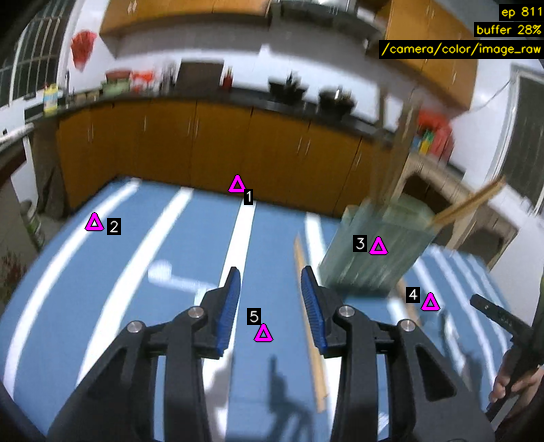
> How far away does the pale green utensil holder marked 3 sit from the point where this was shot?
23.0cm
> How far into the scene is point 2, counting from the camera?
27.0cm
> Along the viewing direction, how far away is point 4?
30.3cm
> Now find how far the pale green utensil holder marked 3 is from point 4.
23.7cm
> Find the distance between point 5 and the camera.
21.6cm
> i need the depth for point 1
151.8cm
